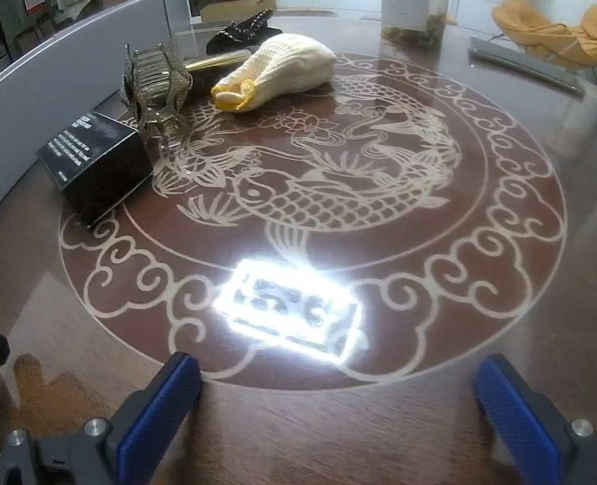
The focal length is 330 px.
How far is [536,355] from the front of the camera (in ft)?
0.35

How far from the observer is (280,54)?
0.756 feet

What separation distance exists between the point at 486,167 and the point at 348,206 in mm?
100

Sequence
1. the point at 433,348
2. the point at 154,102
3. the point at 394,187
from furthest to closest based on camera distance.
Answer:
the point at 154,102
the point at 394,187
the point at 433,348

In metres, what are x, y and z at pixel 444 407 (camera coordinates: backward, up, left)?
(-0.101, -0.061, -0.052)

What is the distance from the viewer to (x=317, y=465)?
9.4cm

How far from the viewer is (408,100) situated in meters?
0.24

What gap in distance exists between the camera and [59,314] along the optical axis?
0.14 meters

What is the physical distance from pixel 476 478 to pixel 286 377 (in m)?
0.08

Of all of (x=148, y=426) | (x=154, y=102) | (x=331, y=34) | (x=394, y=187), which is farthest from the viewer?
(x=331, y=34)

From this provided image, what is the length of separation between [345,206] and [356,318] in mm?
63

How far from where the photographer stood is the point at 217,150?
0.21 m

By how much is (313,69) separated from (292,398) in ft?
0.77

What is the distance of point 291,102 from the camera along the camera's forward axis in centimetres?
25.0

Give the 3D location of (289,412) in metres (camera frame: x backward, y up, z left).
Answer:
(-0.108, -0.061, 0.004)

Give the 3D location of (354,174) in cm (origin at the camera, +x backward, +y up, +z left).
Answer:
(-18.4, 3.9, -3.1)

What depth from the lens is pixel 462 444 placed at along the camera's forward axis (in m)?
0.09

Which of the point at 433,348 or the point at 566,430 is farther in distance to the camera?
the point at 433,348

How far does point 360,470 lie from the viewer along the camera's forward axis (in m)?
0.09

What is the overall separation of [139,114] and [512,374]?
267mm

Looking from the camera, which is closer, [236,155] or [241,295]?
[241,295]

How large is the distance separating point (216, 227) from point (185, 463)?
0.372 feet

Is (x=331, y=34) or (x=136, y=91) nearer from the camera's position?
(x=136, y=91)
